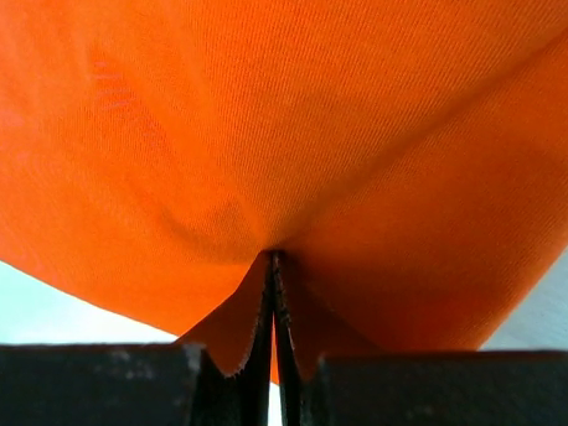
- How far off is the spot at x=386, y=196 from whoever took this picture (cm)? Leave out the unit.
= 11.2
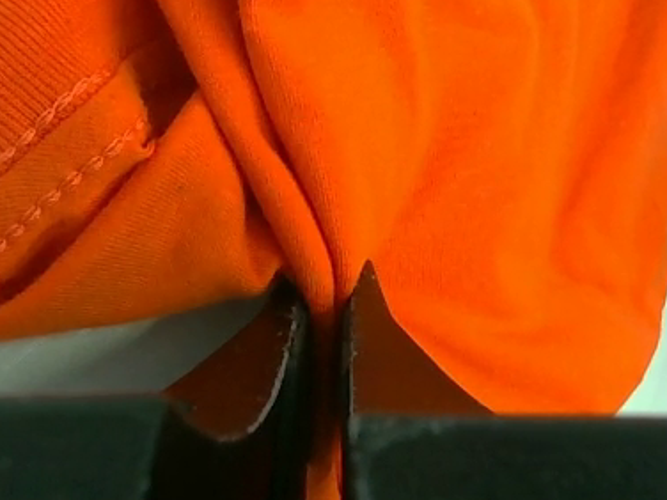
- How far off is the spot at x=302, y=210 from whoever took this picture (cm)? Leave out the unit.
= 11.5
